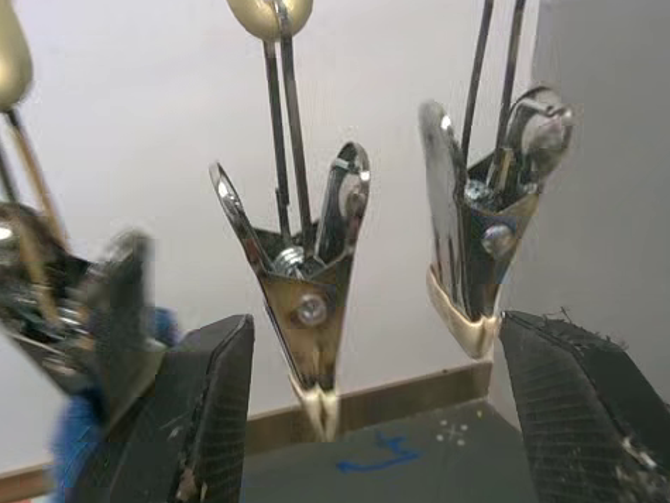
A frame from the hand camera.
nearer of the spot at <312, 300> and the spot at <584, 409>	The spot at <584, 409>.
point-to-point distance the spot at <577, 400>–the spot at <584, 409>	0.2 cm.
distance from camera to the spot at <594, 490>	6.9 cm.
the spot at <99, 485> observed depth	6.1 cm.
sensor-to-spot at <577, 400> distance	7.4 cm.
the spot at <179, 425> depth	6.7 cm.
